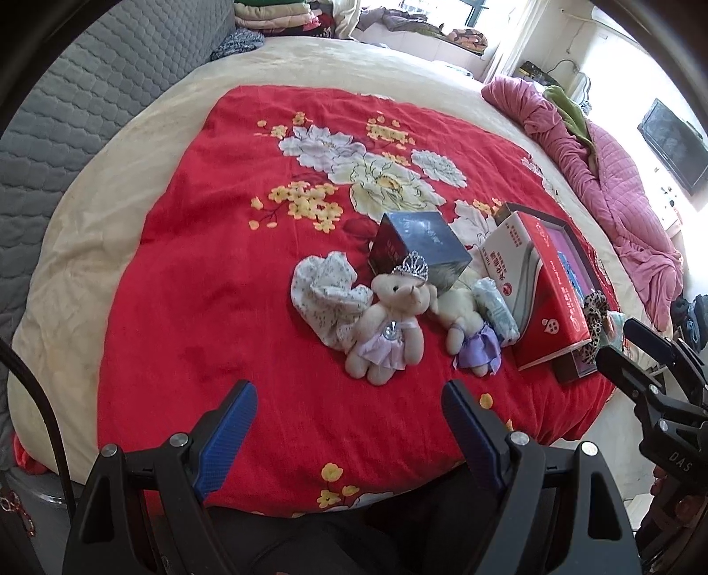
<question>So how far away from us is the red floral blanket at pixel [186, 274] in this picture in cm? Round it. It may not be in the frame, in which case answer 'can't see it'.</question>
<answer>24</answer>
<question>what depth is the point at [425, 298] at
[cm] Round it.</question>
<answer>23</answer>
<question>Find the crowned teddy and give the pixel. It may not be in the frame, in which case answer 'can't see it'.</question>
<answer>[389, 322]</answer>
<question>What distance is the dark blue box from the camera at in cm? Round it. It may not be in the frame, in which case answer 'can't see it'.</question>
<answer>25</answer>
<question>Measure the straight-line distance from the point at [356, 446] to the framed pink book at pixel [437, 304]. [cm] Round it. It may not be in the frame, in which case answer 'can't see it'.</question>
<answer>can't see it</answer>
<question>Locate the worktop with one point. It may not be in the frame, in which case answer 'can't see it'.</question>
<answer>can't see it</answer>
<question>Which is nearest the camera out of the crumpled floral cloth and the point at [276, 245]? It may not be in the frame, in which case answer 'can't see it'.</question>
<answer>crumpled floral cloth</answer>
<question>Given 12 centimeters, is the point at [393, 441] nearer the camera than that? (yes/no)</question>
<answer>No.</answer>
